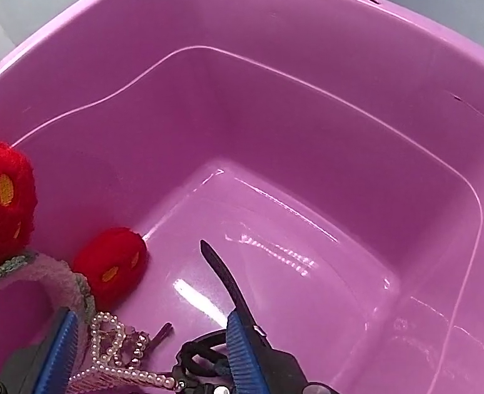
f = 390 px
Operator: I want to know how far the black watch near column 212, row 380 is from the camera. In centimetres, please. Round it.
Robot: 21 cm
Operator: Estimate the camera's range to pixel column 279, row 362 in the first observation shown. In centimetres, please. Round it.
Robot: 9 cm
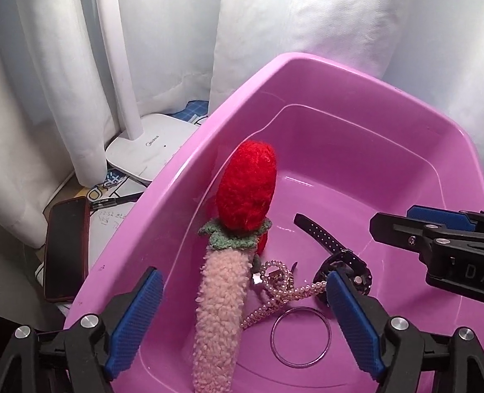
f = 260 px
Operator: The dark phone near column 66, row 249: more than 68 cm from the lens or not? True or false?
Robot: False
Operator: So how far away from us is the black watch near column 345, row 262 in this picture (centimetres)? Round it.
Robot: 27 cm
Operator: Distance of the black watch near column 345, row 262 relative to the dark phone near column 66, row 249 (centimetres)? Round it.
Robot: 37 cm
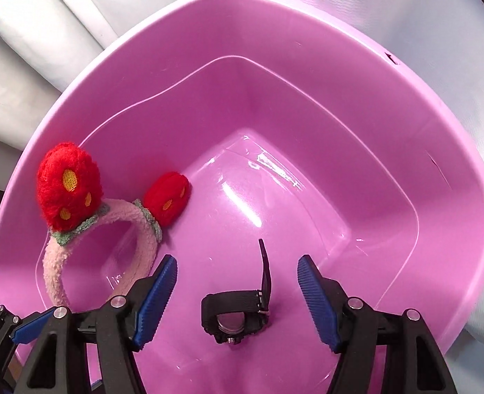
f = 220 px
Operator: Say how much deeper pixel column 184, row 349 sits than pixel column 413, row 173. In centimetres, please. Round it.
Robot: 11 cm
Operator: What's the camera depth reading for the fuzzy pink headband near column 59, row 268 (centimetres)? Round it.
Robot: 11 cm
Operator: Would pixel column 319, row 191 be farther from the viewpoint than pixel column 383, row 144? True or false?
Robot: True
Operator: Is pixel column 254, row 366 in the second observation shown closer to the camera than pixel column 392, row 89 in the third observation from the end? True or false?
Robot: False
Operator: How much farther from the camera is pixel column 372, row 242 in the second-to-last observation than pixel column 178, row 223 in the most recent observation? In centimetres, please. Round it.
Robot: 9 cm
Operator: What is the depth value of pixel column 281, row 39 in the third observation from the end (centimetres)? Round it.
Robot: 21 cm
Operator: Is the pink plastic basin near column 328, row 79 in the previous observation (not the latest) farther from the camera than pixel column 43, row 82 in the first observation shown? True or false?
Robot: True
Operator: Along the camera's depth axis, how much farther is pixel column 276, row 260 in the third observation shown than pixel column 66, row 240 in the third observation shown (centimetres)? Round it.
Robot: 11 cm
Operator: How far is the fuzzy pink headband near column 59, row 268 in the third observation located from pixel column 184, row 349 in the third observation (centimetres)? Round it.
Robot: 19 cm
